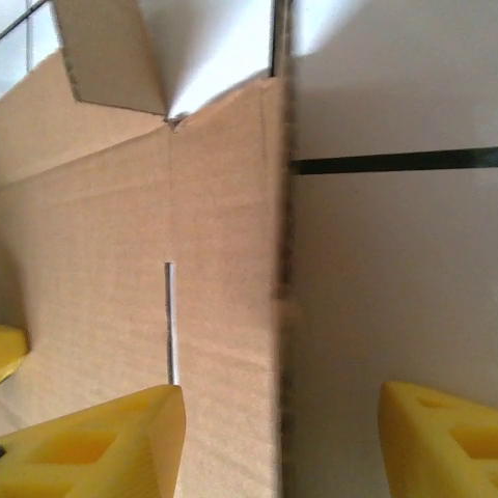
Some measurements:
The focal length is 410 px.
* **alignment offset from the tool axis to the cardboard seen at <97, 194>:** Left 9 cm / up 1 cm.
* **remaining fingertip advance to the cardboard seen at <97, 194>:** 12 cm.
